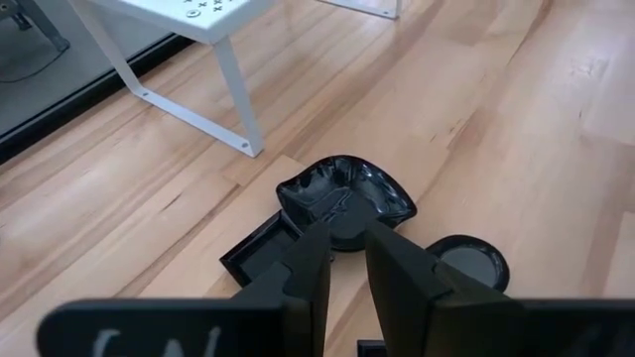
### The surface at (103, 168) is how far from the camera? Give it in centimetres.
Around 33.3 centimetres.

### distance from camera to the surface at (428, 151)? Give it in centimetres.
I'd estimate 31.2 centimetres.

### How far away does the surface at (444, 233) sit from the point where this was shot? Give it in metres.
It's about 0.260 metres away.

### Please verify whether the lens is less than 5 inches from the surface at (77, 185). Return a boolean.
False

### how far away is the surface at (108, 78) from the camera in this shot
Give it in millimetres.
400 millimetres from the camera.

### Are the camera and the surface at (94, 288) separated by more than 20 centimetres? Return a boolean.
True

